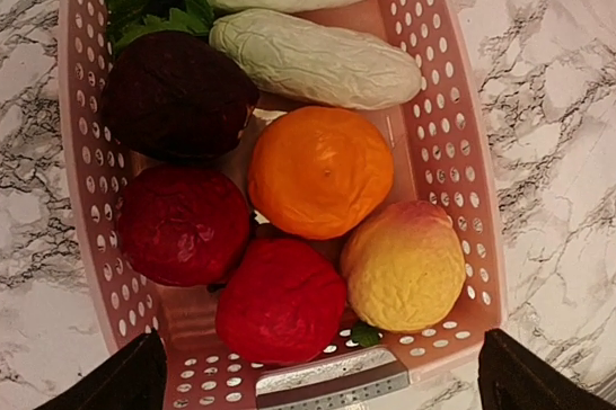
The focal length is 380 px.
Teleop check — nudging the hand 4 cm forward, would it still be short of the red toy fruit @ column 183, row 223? Yes.
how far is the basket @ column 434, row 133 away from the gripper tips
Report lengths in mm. 172 mm.
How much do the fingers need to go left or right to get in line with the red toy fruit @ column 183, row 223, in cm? Left by 6.4 cm.
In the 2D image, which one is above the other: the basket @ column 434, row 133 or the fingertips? The basket @ column 434, row 133.
